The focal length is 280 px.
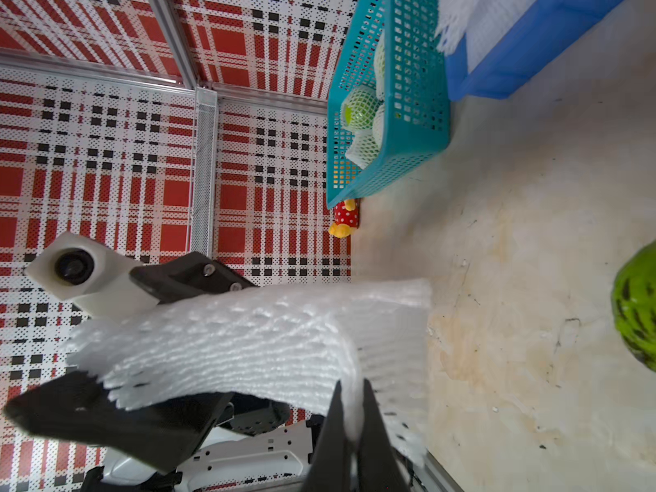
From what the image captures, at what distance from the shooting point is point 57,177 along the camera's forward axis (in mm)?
712

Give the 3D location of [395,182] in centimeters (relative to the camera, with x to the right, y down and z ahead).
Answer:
(12.9, -11.2, 50.9)

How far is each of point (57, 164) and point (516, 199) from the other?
0.970m

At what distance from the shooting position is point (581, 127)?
19.3 centimetres

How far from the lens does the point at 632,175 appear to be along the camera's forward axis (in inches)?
6.42

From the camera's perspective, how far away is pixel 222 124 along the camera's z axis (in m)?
0.821

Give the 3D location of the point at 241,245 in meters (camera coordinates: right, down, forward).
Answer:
(-0.242, -0.001, 0.800)

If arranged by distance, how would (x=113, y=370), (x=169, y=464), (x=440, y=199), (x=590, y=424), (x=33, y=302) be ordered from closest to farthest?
(x=113, y=370) → (x=169, y=464) → (x=590, y=424) → (x=440, y=199) → (x=33, y=302)

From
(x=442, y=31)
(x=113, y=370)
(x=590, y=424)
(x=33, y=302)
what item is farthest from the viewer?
(x=33, y=302)

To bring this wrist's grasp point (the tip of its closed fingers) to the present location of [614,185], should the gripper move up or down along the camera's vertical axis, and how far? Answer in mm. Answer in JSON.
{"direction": "up", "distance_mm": 87}

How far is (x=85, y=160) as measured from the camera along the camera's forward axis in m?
0.730

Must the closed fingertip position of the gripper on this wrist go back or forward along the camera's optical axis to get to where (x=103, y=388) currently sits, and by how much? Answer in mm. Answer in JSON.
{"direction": "forward", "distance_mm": 23}

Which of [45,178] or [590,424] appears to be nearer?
[590,424]

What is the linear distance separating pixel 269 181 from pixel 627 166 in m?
0.774

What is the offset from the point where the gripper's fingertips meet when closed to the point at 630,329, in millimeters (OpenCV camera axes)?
(132, -13, 22)

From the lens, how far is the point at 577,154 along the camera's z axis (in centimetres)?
19.6

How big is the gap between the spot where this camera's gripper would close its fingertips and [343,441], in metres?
0.026

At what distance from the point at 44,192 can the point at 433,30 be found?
899mm

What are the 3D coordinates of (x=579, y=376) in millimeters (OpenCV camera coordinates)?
(186, 90, 192)

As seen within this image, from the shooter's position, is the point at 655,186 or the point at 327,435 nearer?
the point at 327,435

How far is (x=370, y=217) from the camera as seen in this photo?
2.114 ft

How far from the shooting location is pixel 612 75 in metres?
0.174

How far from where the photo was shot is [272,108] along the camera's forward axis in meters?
0.860

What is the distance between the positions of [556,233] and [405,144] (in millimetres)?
176

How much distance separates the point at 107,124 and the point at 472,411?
976 mm

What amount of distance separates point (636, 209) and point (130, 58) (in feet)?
3.173

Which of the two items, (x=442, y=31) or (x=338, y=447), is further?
(x=442, y=31)
